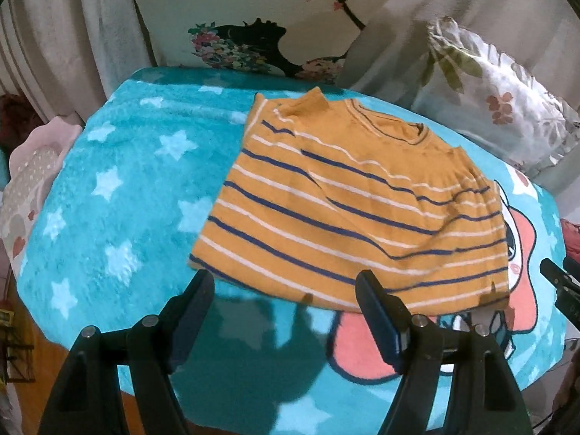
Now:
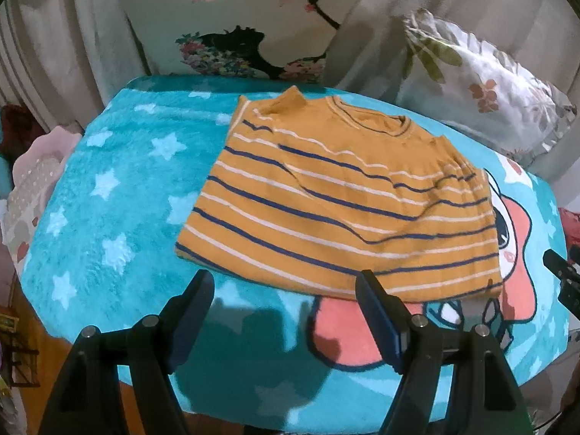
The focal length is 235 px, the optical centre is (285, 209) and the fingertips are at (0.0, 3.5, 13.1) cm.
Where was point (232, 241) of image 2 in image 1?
[251, 253]
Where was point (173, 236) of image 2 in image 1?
[184, 246]
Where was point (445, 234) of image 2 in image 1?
[462, 248]
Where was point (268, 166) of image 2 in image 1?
[290, 174]
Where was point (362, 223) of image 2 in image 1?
[386, 237]
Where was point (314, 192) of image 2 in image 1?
[339, 203]
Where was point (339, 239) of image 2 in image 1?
[363, 254]
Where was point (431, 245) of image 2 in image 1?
[449, 260]
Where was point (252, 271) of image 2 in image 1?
[273, 286]
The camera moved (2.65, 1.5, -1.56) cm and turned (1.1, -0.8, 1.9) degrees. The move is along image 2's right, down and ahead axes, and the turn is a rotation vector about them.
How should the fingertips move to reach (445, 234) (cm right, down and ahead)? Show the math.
Same point in image 1: (462, 248)
Lens distortion: too large to triangulate
Depth ≈ 23.6 cm
Right of the camera ≈ 19.5 cm
Down from the camera ≈ 3.0 cm
From the fingertips = (right, down, depth) - fingertips = (19.5, 3.0, 23.6) - (0.0, 3.5, 13.1) = (19.5, -0.5, 10.5) cm
Is that point where the fingertips would close? no
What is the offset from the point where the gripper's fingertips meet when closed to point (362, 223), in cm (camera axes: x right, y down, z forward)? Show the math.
Same point in image 1: (386, 237)
Lens distortion: too large to triangulate
Depth ≈ 24.2 cm
Right of the camera ≈ 8.2 cm
Down from the camera ≈ 1.5 cm
From the fingertips = (right, down, depth) - fingertips = (8.2, 1.5, 24.2) - (0.0, 3.5, 13.1) = (8.2, -2.0, 11.1) cm
Is that point where the fingertips would close? no
